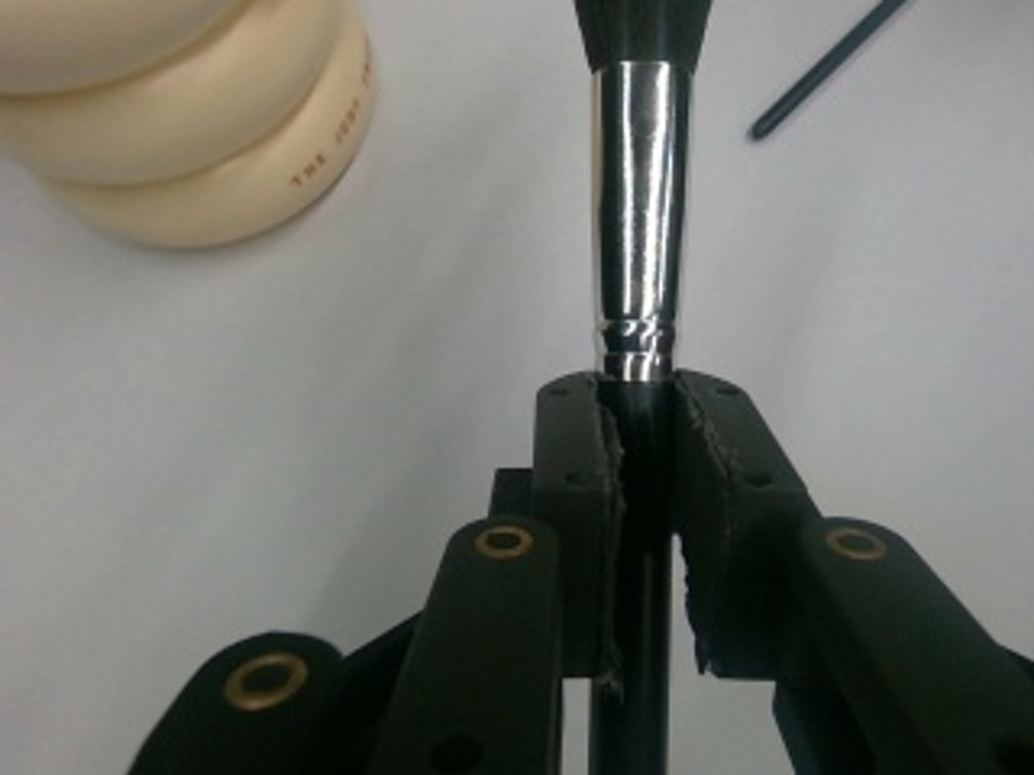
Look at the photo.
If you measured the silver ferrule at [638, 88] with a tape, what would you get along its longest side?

Based on the photo, the length of the silver ferrule at [638, 88] is estimated at 0.039 m.

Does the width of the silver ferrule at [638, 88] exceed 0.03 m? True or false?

False.

